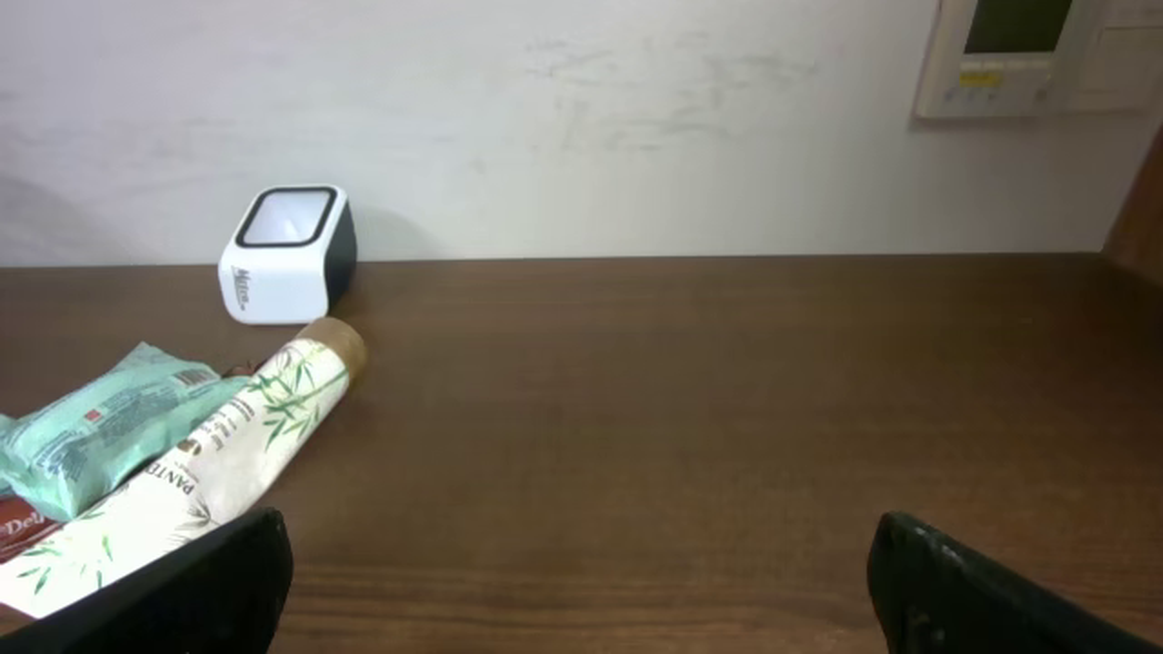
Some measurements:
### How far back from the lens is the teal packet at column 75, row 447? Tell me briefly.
Somewhere near 28.6 cm.

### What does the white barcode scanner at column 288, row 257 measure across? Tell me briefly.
Something like 12.2 cm.

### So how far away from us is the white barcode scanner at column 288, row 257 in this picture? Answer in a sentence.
Its depth is about 49.1 cm.

